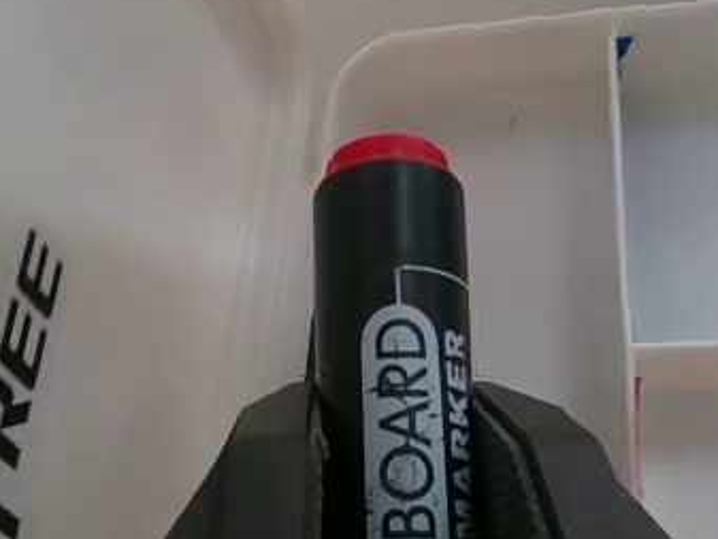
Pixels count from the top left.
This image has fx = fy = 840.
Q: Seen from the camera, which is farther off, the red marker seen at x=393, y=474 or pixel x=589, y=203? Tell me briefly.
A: Pixel x=589, y=203 sits farther back.
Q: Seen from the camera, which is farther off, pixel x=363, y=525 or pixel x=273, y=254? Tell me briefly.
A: Pixel x=273, y=254 sits farther back.
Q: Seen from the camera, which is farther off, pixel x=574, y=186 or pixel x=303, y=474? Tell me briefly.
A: Pixel x=574, y=186 sits farther back.
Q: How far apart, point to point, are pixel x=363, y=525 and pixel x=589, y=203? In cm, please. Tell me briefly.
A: Straight line: 9 cm.
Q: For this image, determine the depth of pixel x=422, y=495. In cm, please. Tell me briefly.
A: Maybe 8 cm.
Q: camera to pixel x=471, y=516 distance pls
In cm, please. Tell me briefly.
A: Looks like 8 cm.
